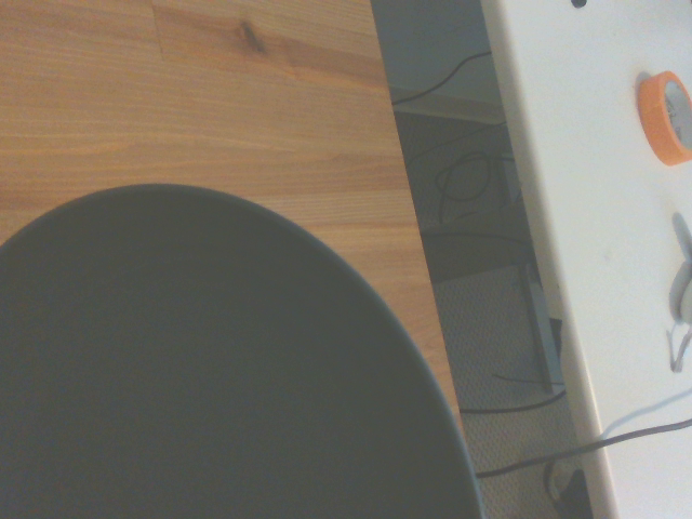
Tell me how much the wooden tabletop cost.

I can't tell the wooden tabletop's price from this photo.

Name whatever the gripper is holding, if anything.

Nothing that can be seen.

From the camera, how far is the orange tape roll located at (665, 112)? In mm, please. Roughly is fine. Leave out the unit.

717

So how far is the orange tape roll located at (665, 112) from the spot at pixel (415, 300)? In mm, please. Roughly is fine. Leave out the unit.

442

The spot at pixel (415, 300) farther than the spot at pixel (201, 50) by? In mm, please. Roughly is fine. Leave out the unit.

77

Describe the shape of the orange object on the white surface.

It is a round ring with a hollow centre.

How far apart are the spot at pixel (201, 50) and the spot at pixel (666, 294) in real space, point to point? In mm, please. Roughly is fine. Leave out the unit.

537

